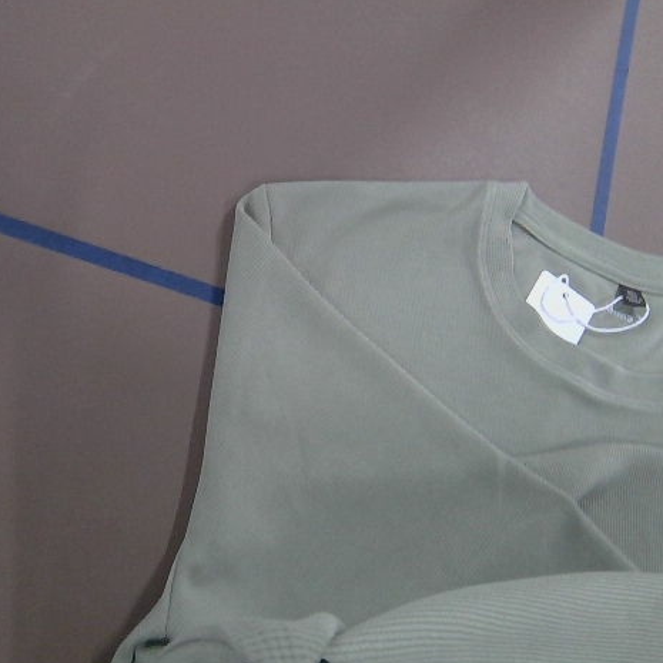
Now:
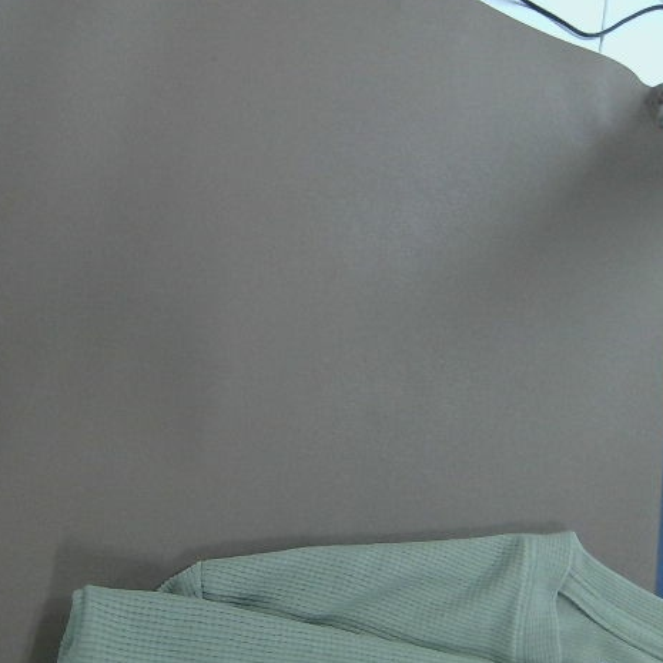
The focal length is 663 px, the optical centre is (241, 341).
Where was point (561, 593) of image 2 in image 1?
[514, 221]
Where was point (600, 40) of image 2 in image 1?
out of view
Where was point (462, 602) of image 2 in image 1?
[441, 223]
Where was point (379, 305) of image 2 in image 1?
[381, 28]
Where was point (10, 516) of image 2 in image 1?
[137, 155]
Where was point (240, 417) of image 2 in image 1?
[283, 100]
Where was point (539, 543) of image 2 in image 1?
[499, 188]
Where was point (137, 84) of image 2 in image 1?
out of view
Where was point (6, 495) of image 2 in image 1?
[133, 142]
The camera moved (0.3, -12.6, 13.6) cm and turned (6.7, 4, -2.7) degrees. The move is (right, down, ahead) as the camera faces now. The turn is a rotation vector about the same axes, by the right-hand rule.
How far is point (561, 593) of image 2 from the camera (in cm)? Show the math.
Match in image 1: (514, 221)
Lens distortion: small
Without the rotation = (514, 221) rotated by (-6.7, -4, 2.7) degrees = (461, 313)
Shift in y = 313 - 593 = -280 px
Pixels from centre = 313 - 341 = -28 px
Depth = (focal length * move down - pixels from centre * move ahead) / shift = (663 * (-12.6) - (-28) * 13.6) / (-280) = (-8353.8 - (-380.8)) / (-280) = -7973 / (-280) = 28.5 cm
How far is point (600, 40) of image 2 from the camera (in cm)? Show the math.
Match in image 1: out of view, so can't triangulate
Estimated depth: about 55.5 cm
